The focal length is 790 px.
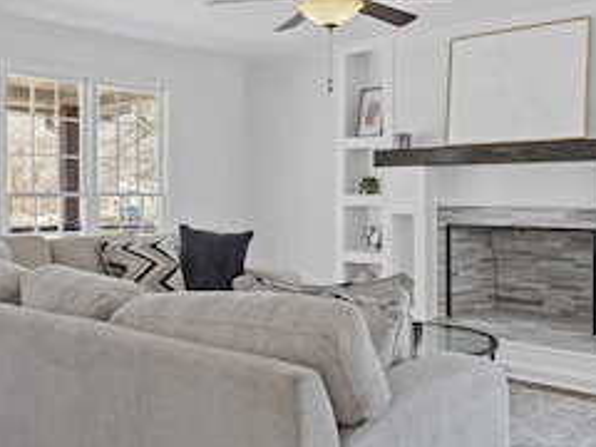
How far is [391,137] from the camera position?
6.50 metres

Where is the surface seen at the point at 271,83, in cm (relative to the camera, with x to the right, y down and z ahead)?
(-25, -135, 750)

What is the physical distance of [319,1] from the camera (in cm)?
398

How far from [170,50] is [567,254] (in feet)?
12.1

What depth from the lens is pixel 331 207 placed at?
7.12 m

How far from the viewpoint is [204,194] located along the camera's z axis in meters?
7.28

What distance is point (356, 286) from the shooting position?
3513 mm

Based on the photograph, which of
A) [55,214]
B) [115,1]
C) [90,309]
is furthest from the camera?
[55,214]

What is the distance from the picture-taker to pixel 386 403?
2095 mm

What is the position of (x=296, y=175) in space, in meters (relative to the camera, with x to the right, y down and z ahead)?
(-0.02, -0.46, 7.37)

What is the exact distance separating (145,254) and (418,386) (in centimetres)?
324

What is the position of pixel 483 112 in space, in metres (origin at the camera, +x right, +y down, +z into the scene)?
(1.36, -0.83, 5.88)

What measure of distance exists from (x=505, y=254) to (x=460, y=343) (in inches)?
99.9

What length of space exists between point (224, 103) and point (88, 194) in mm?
1751

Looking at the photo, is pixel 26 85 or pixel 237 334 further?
pixel 26 85

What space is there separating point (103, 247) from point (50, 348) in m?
2.76

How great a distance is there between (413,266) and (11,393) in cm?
405

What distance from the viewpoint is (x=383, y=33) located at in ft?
20.8

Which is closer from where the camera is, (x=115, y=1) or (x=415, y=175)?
(x=115, y=1)

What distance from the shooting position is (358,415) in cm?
202

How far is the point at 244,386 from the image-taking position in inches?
76.9

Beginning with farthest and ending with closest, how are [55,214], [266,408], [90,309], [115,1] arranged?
[55,214], [115,1], [90,309], [266,408]

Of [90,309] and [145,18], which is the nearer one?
[90,309]
